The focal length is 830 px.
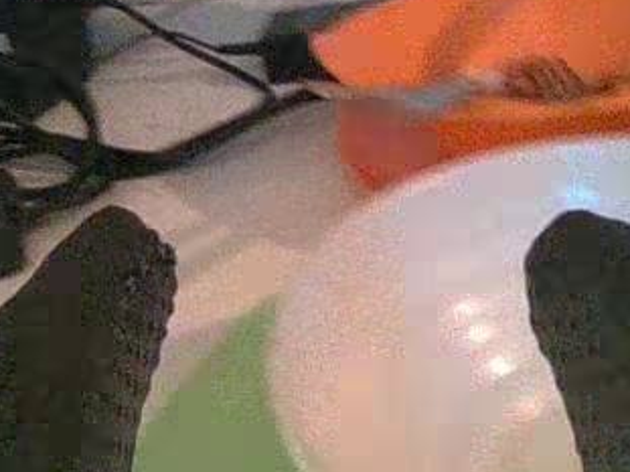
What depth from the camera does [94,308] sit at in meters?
0.080

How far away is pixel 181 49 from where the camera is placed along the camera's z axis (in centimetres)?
54.7

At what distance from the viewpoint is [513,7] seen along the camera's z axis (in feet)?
1.394

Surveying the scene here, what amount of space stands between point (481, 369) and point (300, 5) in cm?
36.4

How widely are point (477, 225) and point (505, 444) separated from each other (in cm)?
6.2

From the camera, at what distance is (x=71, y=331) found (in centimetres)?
7.5

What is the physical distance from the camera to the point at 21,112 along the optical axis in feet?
1.591

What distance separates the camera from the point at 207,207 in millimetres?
393

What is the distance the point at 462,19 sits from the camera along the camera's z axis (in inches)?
16.82

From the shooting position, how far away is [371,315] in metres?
0.210

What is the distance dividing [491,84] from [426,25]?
10.8 centimetres

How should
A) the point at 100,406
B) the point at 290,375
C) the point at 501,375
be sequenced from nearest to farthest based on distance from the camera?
the point at 100,406
the point at 290,375
the point at 501,375

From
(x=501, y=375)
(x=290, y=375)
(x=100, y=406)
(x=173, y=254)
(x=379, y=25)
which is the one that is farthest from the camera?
(x=379, y=25)

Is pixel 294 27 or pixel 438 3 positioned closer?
pixel 438 3

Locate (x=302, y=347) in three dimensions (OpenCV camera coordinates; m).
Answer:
(-0.003, 0.025, 0.188)

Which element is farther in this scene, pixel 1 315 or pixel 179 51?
pixel 179 51

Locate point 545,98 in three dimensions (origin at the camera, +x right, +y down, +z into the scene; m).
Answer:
(0.090, -0.054, 0.321)

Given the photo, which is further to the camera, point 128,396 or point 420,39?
point 420,39

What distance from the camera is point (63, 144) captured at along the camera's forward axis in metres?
0.438

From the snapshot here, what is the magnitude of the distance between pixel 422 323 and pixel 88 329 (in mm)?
151

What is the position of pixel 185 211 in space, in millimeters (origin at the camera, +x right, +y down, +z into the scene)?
(-63, -12, 393)

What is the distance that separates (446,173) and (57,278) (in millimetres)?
162
